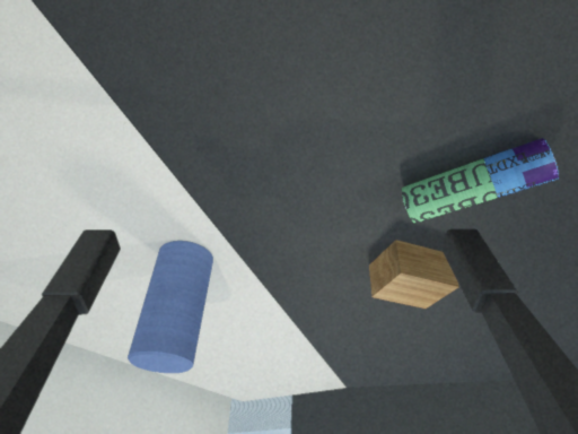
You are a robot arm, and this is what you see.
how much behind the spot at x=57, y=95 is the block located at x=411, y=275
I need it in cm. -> About 6.6 cm
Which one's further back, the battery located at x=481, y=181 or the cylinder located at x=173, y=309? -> The cylinder
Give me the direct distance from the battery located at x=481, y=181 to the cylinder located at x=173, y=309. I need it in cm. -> About 19.1 cm
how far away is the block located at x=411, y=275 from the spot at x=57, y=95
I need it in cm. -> About 22.1 cm
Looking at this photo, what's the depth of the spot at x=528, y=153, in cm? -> About 18.1 cm
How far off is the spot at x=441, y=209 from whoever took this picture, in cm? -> About 20.2 cm
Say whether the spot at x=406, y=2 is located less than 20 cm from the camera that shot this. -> Yes
